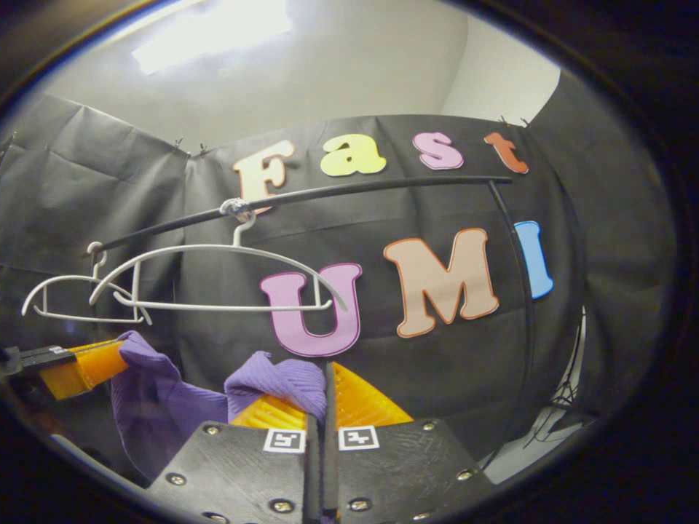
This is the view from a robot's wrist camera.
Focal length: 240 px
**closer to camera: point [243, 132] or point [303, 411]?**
Point [303, 411].

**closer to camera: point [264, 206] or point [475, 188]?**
Point [264, 206].

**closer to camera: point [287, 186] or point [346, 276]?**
Point [346, 276].

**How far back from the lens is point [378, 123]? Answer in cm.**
86.6 cm.

